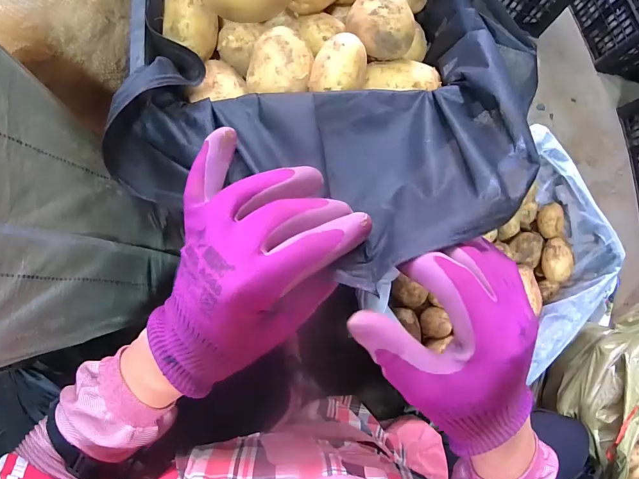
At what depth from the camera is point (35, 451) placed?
0.746 feet

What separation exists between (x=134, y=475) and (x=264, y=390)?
23.2 centimetres

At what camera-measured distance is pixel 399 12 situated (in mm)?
334

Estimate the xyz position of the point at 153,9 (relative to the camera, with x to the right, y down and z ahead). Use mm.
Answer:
(-157, -228, 313)

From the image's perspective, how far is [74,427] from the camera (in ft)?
0.759

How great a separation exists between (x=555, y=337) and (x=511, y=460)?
48.9 centimetres

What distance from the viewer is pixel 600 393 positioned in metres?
0.547

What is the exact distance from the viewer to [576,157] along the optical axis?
3.129 feet

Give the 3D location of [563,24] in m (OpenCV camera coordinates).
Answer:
(0.877, -0.769, 1.048)

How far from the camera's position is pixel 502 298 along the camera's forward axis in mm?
194

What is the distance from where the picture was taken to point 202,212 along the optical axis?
0.225 metres

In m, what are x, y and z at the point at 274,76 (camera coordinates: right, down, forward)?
(-0.039, -0.148, 0.336)

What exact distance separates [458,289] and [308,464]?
168 mm

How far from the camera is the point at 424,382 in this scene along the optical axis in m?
0.198

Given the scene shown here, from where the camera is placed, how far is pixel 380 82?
0.366 m
